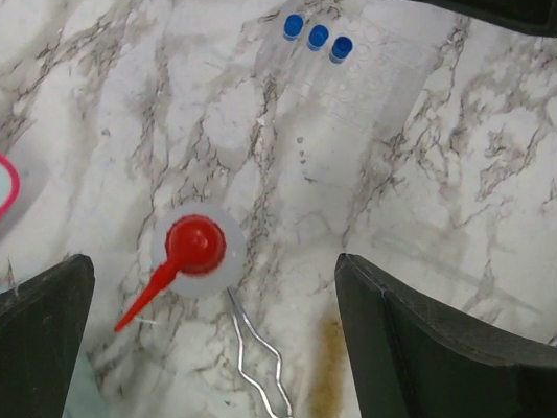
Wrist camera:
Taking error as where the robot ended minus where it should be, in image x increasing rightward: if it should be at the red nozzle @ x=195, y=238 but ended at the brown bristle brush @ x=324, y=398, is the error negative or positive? Positive.
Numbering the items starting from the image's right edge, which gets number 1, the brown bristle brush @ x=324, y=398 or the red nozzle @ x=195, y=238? The brown bristle brush.
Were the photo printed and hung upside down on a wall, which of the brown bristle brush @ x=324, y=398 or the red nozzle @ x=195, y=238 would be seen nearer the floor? The red nozzle.
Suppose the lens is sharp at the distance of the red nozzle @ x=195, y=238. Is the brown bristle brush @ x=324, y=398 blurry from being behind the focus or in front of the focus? Behind the focus.
